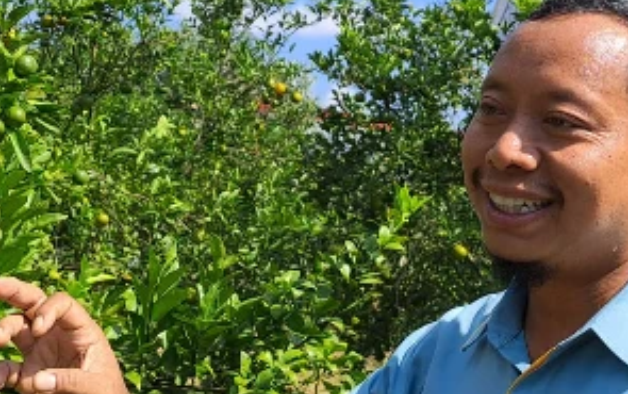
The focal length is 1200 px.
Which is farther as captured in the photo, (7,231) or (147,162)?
(147,162)

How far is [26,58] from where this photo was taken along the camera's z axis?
6.92ft

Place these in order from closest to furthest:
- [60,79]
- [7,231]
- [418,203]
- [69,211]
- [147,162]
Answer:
[7,231] → [418,203] → [69,211] → [147,162] → [60,79]

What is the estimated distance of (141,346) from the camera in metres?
2.03

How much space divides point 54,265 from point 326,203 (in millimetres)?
1839

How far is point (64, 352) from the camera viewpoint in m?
1.65

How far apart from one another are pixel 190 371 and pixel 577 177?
980mm

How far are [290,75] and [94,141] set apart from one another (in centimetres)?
286

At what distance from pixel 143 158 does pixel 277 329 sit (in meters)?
2.09

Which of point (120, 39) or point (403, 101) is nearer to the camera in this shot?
point (403, 101)

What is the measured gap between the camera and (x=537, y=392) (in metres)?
1.39

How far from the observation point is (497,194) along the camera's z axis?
1.43 metres

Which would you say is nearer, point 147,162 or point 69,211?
point 69,211

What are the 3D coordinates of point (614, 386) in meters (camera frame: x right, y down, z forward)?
(0.33, 0.21, 1.32)

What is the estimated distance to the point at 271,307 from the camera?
221 cm

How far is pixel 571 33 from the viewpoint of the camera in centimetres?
140

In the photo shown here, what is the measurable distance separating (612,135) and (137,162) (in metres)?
2.98

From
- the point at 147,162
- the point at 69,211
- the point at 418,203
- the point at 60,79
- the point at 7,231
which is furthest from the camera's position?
the point at 60,79

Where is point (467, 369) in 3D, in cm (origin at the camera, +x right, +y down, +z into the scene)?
(20, 22, 153)

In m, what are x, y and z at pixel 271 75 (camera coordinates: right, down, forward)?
(-0.23, -0.65, 6.49)

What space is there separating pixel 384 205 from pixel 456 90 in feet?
1.72

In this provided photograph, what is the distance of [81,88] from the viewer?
559 centimetres

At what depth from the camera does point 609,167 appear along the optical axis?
137 cm
